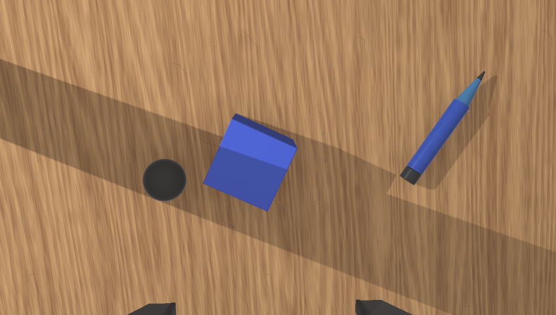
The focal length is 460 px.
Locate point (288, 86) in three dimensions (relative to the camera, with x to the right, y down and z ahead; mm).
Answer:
(10, -68, 440)

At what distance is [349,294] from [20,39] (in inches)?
15.85

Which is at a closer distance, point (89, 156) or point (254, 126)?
point (254, 126)

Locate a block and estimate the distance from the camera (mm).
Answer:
(250, 162), 390 mm

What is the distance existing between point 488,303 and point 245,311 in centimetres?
25.5

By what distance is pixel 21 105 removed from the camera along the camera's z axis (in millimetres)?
435

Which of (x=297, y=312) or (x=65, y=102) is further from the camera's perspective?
(x=297, y=312)

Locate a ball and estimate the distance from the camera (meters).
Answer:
(164, 180), 0.412 meters

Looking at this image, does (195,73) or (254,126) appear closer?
(254,126)

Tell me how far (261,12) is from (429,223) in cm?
26.6

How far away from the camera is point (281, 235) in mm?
465

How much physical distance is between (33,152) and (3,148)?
0.028 meters

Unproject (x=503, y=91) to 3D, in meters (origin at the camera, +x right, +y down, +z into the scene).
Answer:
(0.219, -0.064, 0.447)

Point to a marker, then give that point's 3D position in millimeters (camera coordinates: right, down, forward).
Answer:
[440, 133], at (153, -23, 436)

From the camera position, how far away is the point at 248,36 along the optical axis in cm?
43.1

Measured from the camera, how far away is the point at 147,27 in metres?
0.427

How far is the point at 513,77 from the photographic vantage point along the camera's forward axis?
0.446 metres

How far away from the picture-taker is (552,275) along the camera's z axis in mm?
482

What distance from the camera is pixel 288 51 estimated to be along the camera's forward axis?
17.11 inches

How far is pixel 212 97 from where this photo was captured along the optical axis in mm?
440
